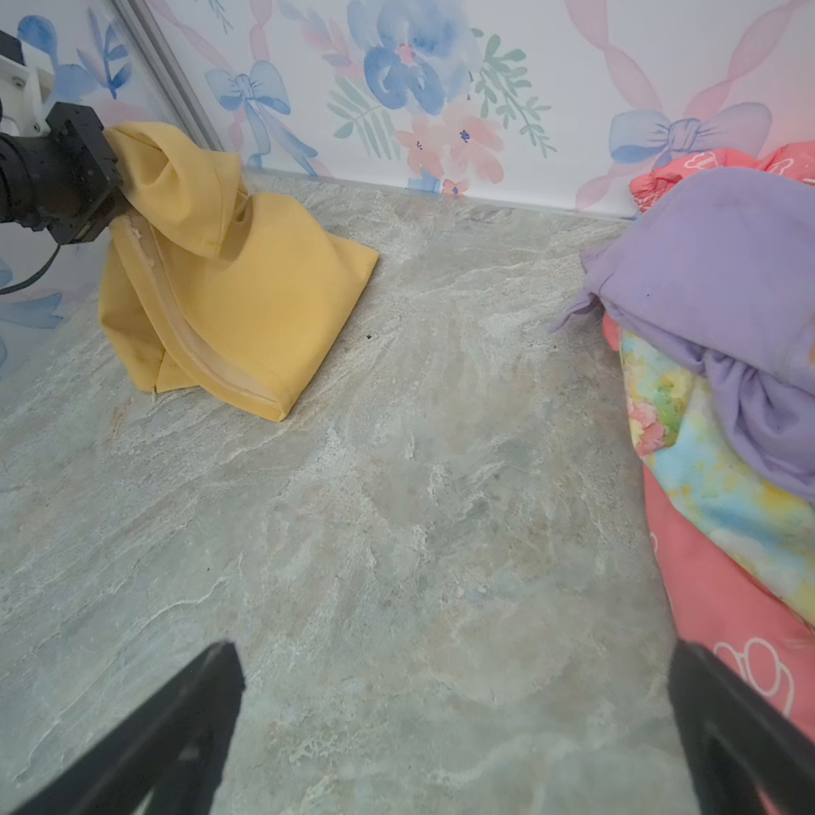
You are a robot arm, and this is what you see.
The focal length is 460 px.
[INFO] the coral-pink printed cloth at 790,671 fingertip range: 24.5 cm.
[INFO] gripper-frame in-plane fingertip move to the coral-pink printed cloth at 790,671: 18.0 cm to the right, 13.8 cm down.
